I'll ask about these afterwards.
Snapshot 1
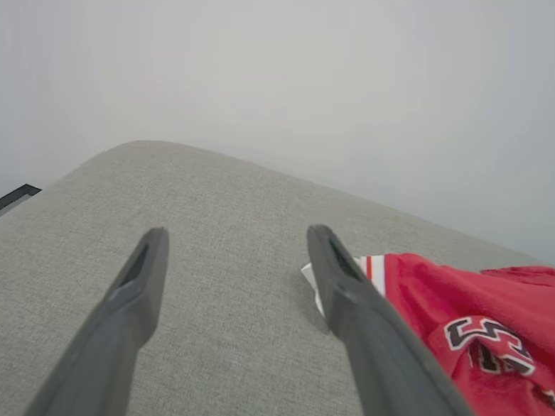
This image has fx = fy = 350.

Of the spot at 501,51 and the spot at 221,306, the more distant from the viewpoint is the spot at 501,51.
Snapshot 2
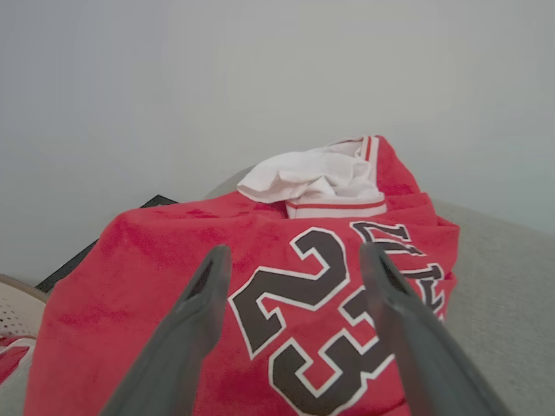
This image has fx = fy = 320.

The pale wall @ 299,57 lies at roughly 454 millimetres from the camera.
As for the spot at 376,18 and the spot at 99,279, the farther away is the spot at 376,18.
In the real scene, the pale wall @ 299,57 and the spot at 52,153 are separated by 466 millimetres, point to point.
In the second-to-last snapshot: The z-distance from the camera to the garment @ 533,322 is 249 millimetres.
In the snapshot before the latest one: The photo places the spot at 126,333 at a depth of 69 millimetres.
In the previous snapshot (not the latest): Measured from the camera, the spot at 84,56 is 583 millimetres away.
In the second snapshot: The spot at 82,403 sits 178 millimetres from the camera.
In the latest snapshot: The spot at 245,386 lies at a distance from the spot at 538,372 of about 190 millimetres.
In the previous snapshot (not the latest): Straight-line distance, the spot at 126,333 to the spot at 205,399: 178 millimetres.
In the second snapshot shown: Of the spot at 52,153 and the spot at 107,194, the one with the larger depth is the spot at 107,194.
